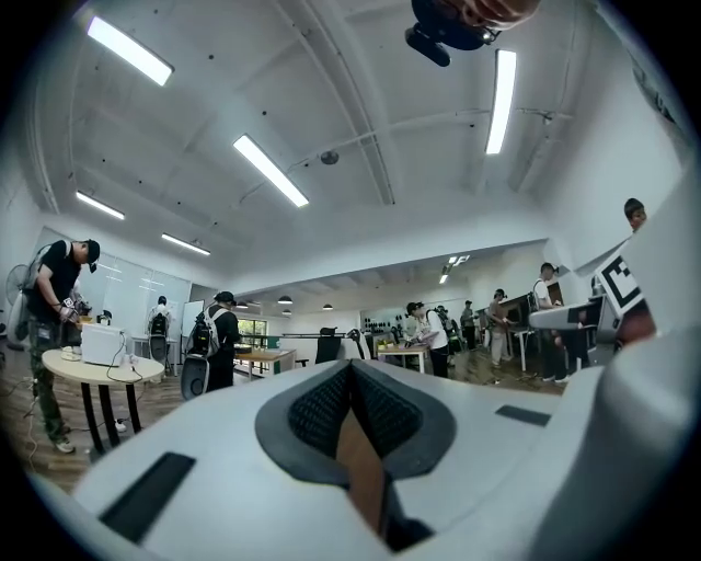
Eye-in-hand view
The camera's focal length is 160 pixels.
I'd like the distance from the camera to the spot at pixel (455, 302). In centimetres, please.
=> 517.6 centimetres
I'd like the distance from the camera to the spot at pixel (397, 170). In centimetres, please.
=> 237.2 centimetres
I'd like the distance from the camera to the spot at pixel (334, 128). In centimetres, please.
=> 180.8 centimetres
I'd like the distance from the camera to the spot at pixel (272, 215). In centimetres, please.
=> 352.6 centimetres
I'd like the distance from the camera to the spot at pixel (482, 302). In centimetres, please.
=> 485.4 centimetres
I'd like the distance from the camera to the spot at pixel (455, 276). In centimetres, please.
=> 535.8 centimetres
